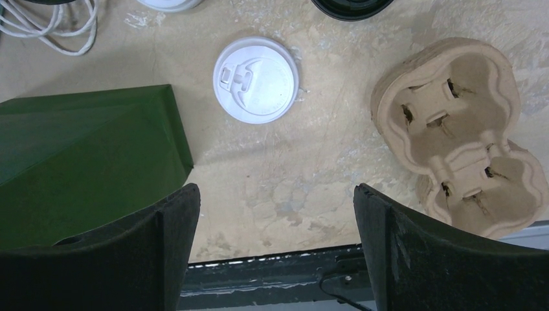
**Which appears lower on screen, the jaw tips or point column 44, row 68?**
the jaw tips

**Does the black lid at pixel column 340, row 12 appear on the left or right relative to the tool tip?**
right

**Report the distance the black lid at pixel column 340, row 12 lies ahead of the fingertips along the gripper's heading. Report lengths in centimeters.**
roughly 16.5 cm

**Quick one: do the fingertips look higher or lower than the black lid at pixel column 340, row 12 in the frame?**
lower

